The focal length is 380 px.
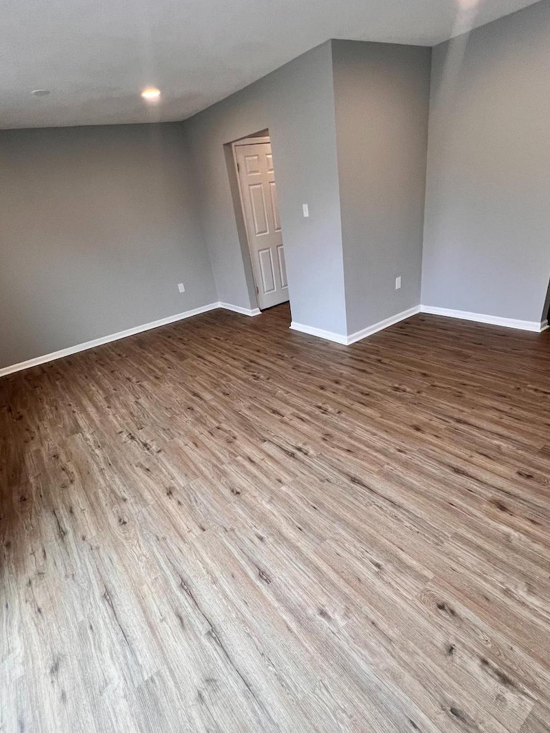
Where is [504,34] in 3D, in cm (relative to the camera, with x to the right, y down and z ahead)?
(177, -253, 320)

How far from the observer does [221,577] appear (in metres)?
1.69

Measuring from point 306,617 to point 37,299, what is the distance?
15.0ft

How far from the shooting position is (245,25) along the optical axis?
248 cm

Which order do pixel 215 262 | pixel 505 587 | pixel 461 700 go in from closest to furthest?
pixel 461 700
pixel 505 587
pixel 215 262

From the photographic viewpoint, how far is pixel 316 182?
360 cm

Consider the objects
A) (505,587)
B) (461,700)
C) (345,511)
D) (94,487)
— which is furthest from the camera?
(94,487)

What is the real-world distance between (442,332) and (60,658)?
388cm

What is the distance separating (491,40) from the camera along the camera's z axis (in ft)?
10.8

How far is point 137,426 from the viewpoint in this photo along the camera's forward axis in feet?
9.99

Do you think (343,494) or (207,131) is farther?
(207,131)

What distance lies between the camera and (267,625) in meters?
1.46

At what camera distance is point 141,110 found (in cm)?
422

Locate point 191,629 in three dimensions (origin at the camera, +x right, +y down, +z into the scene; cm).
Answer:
(-34, 109, 148)

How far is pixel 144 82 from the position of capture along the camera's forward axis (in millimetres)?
3275

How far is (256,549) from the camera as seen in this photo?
1.81 metres

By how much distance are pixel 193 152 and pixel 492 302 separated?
4.04 meters

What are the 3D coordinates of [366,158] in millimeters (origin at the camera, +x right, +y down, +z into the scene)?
(802, -1802, 3540)

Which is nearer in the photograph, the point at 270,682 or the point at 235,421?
the point at 270,682

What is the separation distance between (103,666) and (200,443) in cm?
147

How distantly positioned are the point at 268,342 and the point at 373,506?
2.68 metres

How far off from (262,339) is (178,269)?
6.26ft

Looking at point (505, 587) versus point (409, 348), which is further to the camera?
point (409, 348)
